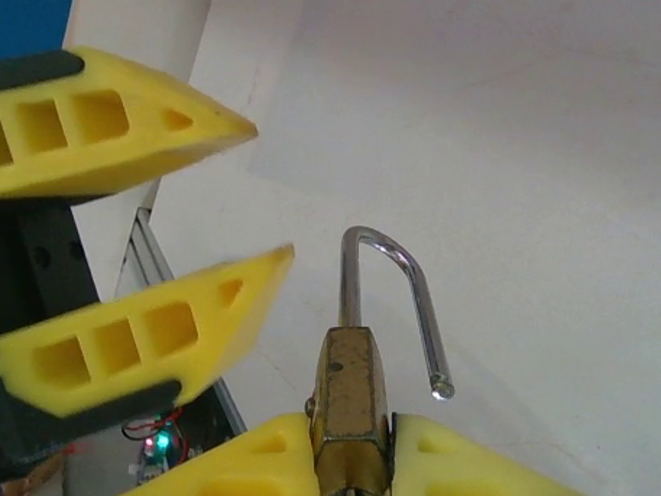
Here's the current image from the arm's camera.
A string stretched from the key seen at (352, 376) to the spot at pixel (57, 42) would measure 25.6 in.
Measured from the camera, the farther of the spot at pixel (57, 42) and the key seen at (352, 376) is the spot at pixel (57, 42).
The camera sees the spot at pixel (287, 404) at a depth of 13.4 in.
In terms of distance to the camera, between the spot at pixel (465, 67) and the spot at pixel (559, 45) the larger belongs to the spot at pixel (465, 67).
